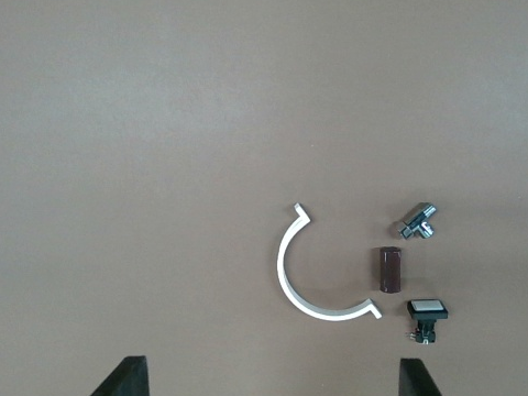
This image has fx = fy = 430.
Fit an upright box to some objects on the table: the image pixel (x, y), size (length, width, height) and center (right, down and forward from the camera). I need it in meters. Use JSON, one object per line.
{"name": "metal pipe fitting", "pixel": [416, 222], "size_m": [0.050, 0.046, 0.019], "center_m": [0.210, 0.030, 0.577]}
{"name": "white curved plastic part", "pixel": [303, 219], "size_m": [0.196, 0.092, 0.022], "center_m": [0.073, 0.113, 0.597]}
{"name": "dark brown cylinder", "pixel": [391, 256], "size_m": [0.062, 0.026, 0.024], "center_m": [0.176, 0.099, 0.586]}

